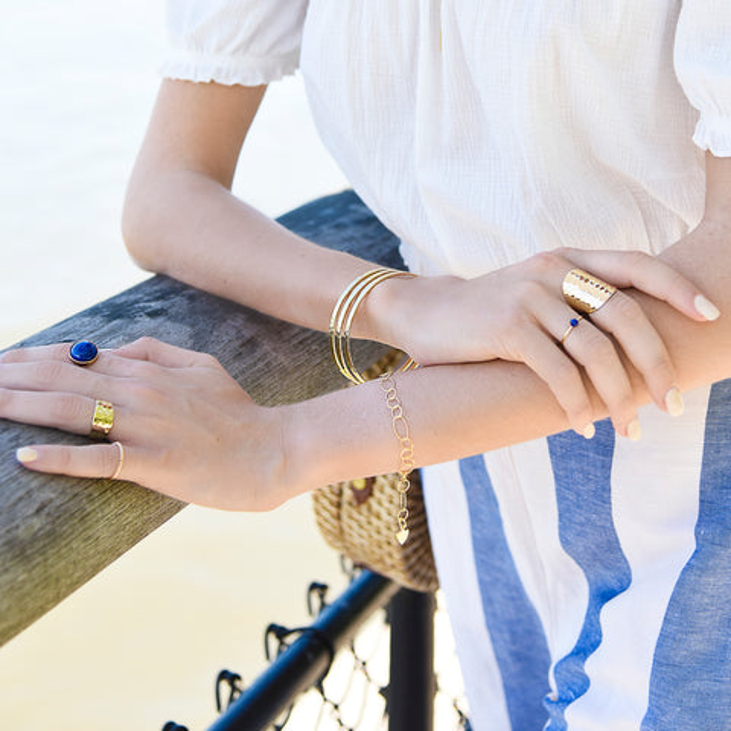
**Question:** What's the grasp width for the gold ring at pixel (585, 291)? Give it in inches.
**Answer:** ~0.8 inches

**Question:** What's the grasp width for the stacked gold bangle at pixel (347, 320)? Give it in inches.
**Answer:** ~2.1 inches

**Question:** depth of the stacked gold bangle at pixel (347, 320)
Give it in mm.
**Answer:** ~762 millimetres

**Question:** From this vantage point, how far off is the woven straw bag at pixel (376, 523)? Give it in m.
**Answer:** ~0.917 metres

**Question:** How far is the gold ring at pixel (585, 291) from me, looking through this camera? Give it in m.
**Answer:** ~0.686 metres

